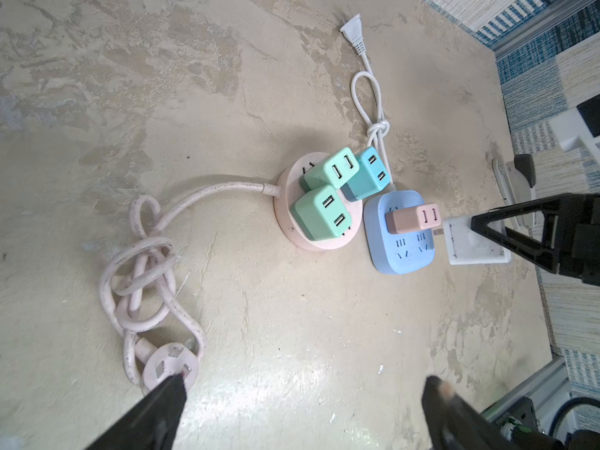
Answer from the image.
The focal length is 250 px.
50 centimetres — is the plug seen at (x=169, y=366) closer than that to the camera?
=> yes
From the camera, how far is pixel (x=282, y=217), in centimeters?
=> 25.9 centimetres
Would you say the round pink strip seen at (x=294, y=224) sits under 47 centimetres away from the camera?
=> yes
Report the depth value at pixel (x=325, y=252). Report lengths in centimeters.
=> 29.6 centimetres
